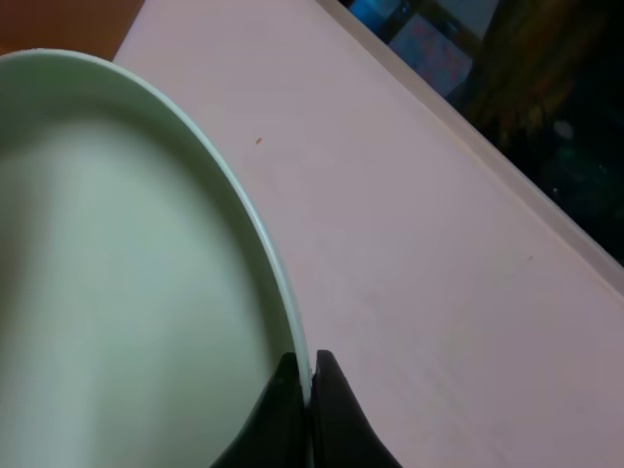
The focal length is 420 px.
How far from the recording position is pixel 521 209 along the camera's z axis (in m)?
0.468

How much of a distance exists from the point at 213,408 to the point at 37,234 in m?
0.083

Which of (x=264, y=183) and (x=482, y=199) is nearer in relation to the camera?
(x=482, y=199)

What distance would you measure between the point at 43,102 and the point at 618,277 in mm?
522

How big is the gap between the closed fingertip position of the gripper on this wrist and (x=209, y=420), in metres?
0.036

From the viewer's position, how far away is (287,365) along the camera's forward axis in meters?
0.084

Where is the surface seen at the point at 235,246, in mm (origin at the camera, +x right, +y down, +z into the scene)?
(-20, 3, 111)

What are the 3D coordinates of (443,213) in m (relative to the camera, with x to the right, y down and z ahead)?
(0.155, -0.024, 0.502)

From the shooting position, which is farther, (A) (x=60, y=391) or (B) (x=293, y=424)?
(A) (x=60, y=391)

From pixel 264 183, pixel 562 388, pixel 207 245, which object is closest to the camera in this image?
pixel 207 245

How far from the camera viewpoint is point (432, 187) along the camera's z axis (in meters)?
0.509

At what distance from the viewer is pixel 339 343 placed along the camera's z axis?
0.565 m

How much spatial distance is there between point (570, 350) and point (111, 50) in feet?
2.680

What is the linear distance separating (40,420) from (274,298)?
0.335 feet

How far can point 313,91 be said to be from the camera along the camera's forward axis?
1.884ft

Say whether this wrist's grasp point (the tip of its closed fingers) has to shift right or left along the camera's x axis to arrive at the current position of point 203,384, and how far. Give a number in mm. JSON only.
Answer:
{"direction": "left", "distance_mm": 27}

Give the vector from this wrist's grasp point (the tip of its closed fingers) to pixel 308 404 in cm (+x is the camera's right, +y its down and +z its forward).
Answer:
(0.2, -0.3, -1.8)

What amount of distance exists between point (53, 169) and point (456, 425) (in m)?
0.509

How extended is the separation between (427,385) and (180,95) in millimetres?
564

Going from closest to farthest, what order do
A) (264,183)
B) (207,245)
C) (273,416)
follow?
(273,416)
(207,245)
(264,183)

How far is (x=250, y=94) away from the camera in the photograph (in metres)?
0.619

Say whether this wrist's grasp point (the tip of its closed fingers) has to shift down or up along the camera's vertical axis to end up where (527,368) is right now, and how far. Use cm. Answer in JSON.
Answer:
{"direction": "down", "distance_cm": 11.2}

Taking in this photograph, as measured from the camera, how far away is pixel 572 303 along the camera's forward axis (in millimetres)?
446

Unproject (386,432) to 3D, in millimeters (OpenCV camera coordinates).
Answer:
(95, 253, 540)

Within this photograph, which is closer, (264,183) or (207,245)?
(207,245)

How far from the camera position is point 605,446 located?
432mm

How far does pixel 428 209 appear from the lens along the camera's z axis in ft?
1.673
